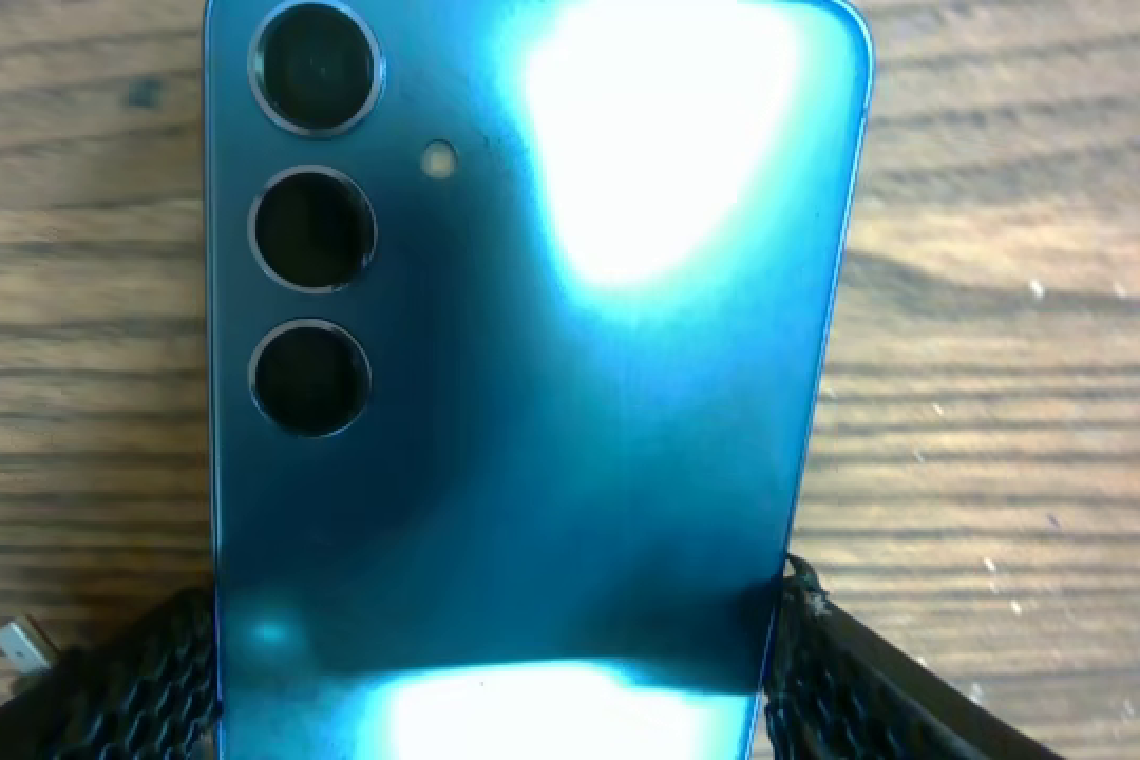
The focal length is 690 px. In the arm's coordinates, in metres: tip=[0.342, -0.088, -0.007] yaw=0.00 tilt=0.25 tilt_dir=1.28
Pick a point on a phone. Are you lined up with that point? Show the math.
Phone: pixel (530, 182)
Spot straight below the gripper: (461, 624)
Offset right in the picture ~ 0.007 m
Offset up in the picture ~ 0.059 m
Picture right, in the arm's axes = (cos(yaw), sin(yaw)) = (cos(0.00), sin(0.00)) = (1.000, 0.000)
Picture up, in the arm's axes = (-sin(yaw), cos(yaw)) = (0.000, 1.000)
Move = offset right * picture right + offset up * picture up = 0.007 * (1.000, 0.000) + 0.059 * (0.000, 1.000) = (0.007, 0.059) m
Goal = tip + move = (0.342, -0.088) + (0.007, 0.059) = (0.349, -0.029) m
Distance to move = sqrt(0.007**2 + 0.059**2) = 0.059 m
Lined up (within 0.02 m)? 0.059 >= 0.02, so no
